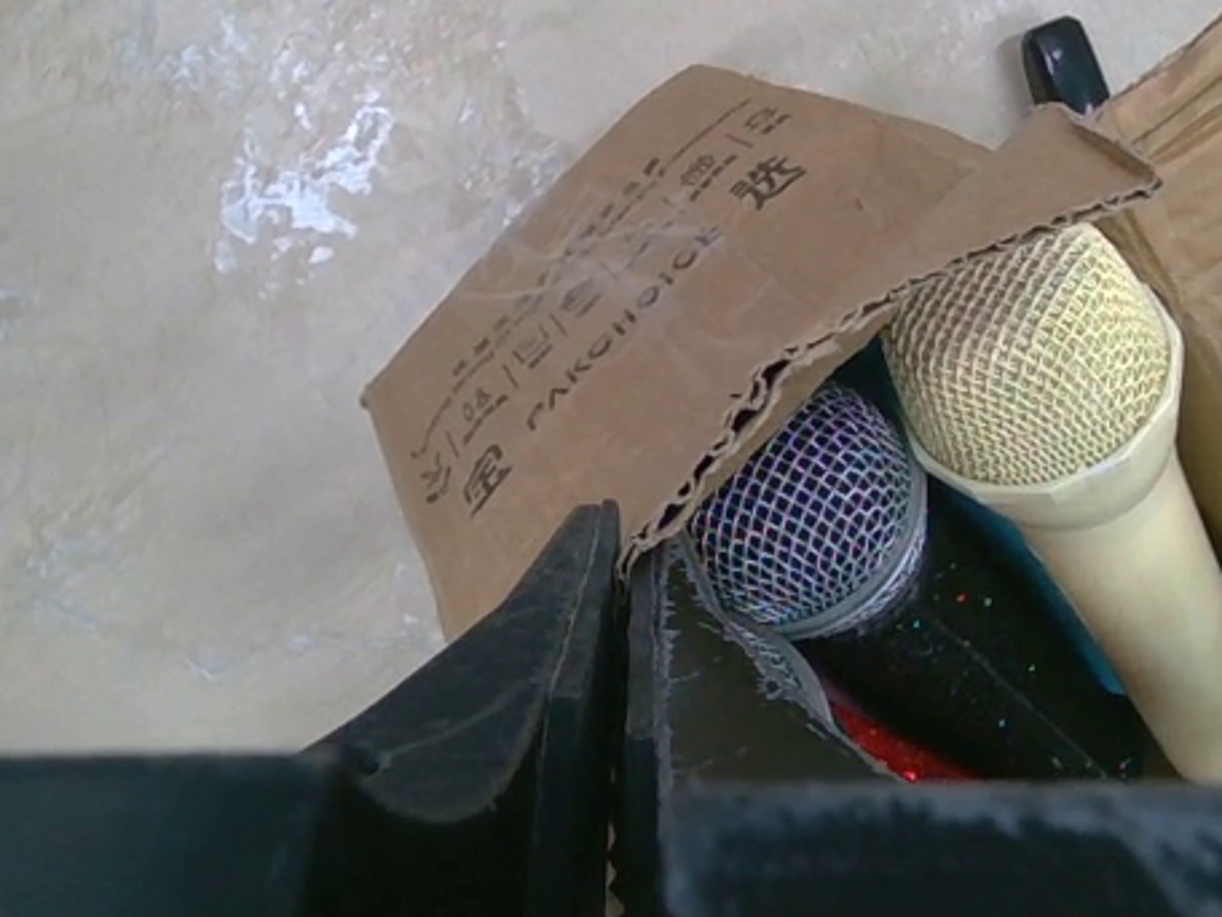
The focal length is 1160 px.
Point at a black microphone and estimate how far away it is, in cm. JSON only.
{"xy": [845, 556], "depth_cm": 20.4}
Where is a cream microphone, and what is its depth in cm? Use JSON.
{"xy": [1033, 336], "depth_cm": 18.5}
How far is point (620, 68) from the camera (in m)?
0.38
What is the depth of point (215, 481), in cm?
40.2
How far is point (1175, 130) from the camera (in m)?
0.19
